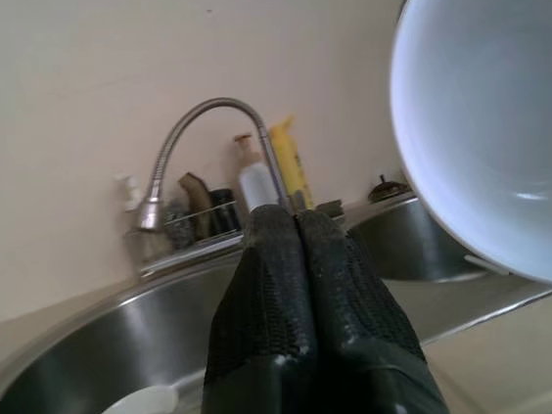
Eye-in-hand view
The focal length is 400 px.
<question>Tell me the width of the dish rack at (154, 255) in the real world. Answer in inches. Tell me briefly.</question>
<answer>The dish rack at (154, 255) has a width of 3.0 inches.</answer>
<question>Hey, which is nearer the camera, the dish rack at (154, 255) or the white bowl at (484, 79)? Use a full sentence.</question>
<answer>Of the dish rack at (154, 255) and the white bowl at (484, 79), the one in front from the camera's view is the white bowl.</answer>
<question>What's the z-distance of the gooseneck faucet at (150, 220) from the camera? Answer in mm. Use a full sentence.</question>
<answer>Looking through the camera, the gooseneck faucet at (150, 220) is about 463 millimetres away.</answer>
